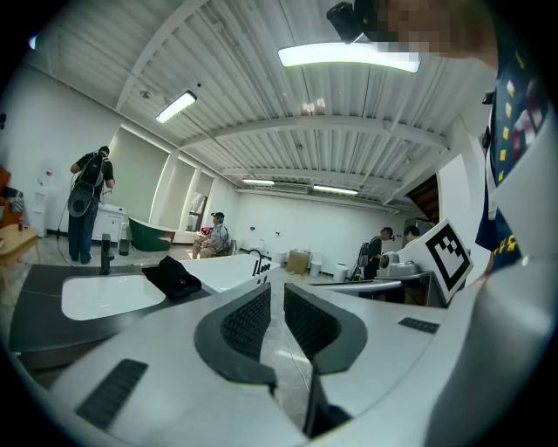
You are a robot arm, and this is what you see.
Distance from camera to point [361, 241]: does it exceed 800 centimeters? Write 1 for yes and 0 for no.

0

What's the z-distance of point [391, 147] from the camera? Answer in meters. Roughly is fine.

roughly 1.70 meters

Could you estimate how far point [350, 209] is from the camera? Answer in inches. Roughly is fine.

roughly 171 inches

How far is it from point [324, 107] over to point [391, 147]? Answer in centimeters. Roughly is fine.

roughly 139 centimeters

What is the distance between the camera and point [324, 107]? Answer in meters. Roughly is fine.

roughly 1.47 meters

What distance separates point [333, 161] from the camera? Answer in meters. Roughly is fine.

roughly 2.80 meters

